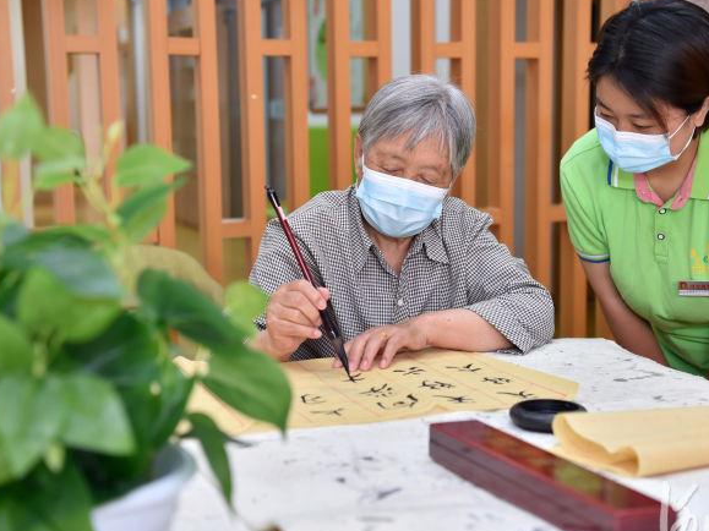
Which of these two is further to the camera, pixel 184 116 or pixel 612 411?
pixel 184 116

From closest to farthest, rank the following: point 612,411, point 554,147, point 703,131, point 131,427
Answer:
point 131,427, point 612,411, point 703,131, point 554,147

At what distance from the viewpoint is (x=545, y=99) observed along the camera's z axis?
2.33 metres

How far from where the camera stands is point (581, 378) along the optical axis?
4.10ft

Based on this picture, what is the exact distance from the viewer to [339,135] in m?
2.17

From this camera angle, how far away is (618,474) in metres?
0.84

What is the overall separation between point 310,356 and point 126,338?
1.12 metres

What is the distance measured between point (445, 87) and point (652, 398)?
2.50 ft

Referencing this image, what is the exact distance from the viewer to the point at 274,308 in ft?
4.48

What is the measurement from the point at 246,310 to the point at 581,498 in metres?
0.35

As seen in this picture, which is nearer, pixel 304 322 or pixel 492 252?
pixel 304 322

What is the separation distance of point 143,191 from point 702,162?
1.37 metres

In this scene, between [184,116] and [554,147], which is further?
[184,116]

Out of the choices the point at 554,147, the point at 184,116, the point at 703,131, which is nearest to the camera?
the point at 703,131

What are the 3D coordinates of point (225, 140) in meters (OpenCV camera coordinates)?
(-1.34, -1.31, 8.14)

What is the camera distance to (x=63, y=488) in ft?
1.57

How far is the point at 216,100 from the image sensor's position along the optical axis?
204cm

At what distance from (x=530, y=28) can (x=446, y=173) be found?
957mm

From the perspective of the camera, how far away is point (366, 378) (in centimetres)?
127

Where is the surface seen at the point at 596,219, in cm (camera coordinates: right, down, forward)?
(54, -10, 170)

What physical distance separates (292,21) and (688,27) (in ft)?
3.41

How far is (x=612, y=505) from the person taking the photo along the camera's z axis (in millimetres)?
663

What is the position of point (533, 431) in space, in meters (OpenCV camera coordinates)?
(0.23, 0.21, 0.99)
